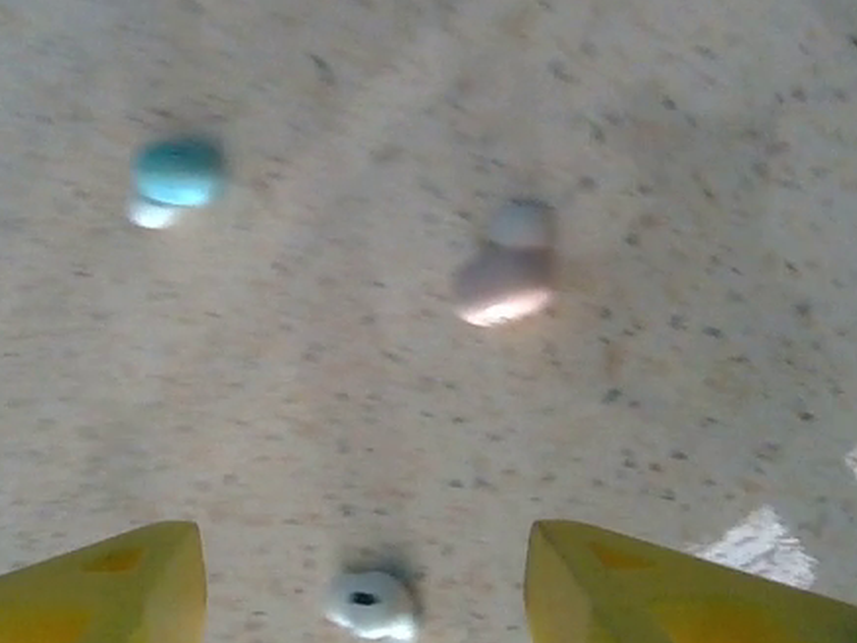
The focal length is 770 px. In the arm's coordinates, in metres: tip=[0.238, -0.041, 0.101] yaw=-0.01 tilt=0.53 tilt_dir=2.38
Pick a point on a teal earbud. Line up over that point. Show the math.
Teal earbud: pixel (177, 175)
Where the gripper would land: (514, 390)
Offset right in the picture ≈ -0.078 m
Offset up in the picture ≈ 0.048 m
Picture right, in the arm's axes = (cos(yaw), sin(yaw)) = (cos(-0.01), sin(-0.01)) = (1.000, -0.010)
Picture up, in the arm's axes = (-sin(yaw), cos(yaw)) = (0.010, 1.000)
Move = offset right * picture right + offset up * picture up = -0.078 * (1.000, -0.010) + 0.048 * (0.010, 1.000) = (-0.078, 0.049) m
Goal = tip + move = (0.238, -0.041) + (-0.078, 0.049) = (0.160, 0.008) m
Distance to move = sqrt((-0.078)^2 + 0.049^2) = 0.092 m
Lined up already (within 0.02 m)? 0.092 >= 0.02, so no
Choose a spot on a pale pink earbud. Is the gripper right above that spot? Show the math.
Pale pink earbud: pixel (508, 278)
Where the gripper would land: (514, 390)
Offset right in the picture ≈ -0.001 m
Offset up in the picture ≈ 0.025 m
Picture right, in the arm's axes = (cos(yaw), sin(yaw)) = (cos(-0.01), sin(-0.01)) = (1.000, -0.010)
Picture up, in the arm's axes = (-sin(yaw), cos(yaw)) = (0.010, 1.000)
Move = offset right * picture right + offset up * picture up = -0.001 * (1.000, -0.010) + 0.025 * (0.010, 1.000) = (-0.001, 0.025) m
Goal = tip + move = (0.238, -0.041) + (-0.001, 0.025) = (0.237, -0.016) m
Distance to move = sqrt((-0.001)^2 + 0.025^2) = 0.025 m
Lined up (within 0.02 m)? 0.025 >= 0.02, so no
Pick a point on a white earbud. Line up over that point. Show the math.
White earbud: pixel (370, 602)
Where the gripper would land: (514, 390)
Offset right in the picture ≈ -0.035 m
Offset up in the picture ≈ -0.057 m
Picture right, in the arm's axes = (cos(yaw), sin(yaw)) = (cos(-0.01), sin(-0.01)) = (1.000, -0.010)
Picture up, in the arm's axes = (-sin(yaw), cos(yaw)) = (0.010, 1.000)
Move = offset right * picture right + offset up * picture up = -0.035 * (1.000, -0.010) + (-0.057) * (0.010, 1.000) = (-0.036, -0.057) m
Goal = tip + move = (0.238, -0.041) + (-0.036, -0.057) = (0.202, -0.098) m
Distance to move = sqrt((-0.036)^2 + (-0.057)^2) = 0.067 m
Lined up already (within 0.02 m)? 0.067 >= 0.02, so no
